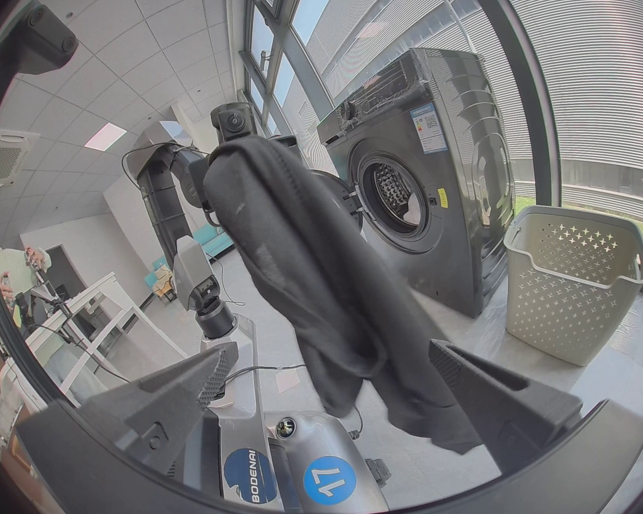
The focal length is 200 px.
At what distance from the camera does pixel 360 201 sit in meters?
0.86

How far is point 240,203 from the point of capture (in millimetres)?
103

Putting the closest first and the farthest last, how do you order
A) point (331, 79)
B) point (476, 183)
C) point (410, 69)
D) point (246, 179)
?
point (246, 179), point (410, 69), point (476, 183), point (331, 79)

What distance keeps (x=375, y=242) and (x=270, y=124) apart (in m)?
4.17

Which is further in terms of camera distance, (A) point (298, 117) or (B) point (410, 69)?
(A) point (298, 117)

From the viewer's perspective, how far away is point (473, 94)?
13.46 inches

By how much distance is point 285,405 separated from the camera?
73.8 cm

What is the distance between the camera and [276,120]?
293.3 centimetres

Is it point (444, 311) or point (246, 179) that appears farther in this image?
point (444, 311)

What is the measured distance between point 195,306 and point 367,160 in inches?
26.78

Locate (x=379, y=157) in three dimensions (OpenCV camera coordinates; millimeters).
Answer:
(186, -319, 581)

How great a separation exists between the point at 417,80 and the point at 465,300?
26.40 inches

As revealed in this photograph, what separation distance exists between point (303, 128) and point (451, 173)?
258.1cm

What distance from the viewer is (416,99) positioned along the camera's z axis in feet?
1.08

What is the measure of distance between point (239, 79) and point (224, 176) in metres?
4.98

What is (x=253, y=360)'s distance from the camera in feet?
1.29

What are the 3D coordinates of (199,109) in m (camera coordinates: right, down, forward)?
(-2.839, -3.284, 3.443)

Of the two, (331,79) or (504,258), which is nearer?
(504,258)

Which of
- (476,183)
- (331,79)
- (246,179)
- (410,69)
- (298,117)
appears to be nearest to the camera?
(246,179)

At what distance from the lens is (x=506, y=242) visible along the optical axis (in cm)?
38.5

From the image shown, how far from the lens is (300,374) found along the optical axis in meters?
0.86

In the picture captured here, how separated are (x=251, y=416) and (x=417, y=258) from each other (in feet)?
2.31

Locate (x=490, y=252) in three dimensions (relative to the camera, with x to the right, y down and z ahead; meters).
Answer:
(0.545, -0.006, 0.517)
